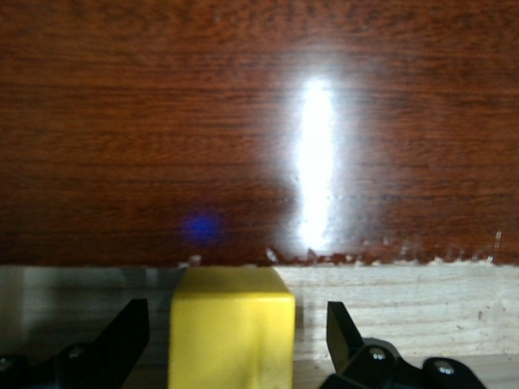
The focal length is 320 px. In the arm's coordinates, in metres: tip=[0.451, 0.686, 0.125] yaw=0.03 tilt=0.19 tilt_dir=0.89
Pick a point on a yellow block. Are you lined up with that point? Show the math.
Yellow block: at (233, 314)
Where the gripper would land: (240, 309)
Error right in the image: about -0.006 m
Error up in the image: about 0.013 m
Image right, in the arm's axes = (cos(yaw), sin(yaw)) = (cos(0.03), sin(0.03)) = (1.000, 0.030)
Image up, in the arm's axes = (-sin(yaw), cos(yaw)) = (-0.030, 1.000)
Move = error right * image right + error up * image up = -0.006 * (1.000, 0.030) + 0.013 * (-0.030, 1.000) = (-0.006, 0.013) m
New position = tip + move = (0.451, 0.686) + (-0.006, 0.013) = (0.445, 0.699) m
Distance to move = sqrt((-0.006)^2 + 0.013^2) = 0.014 m
Lined up (within 0.02 m)? 0.014 < 0.02, so yes
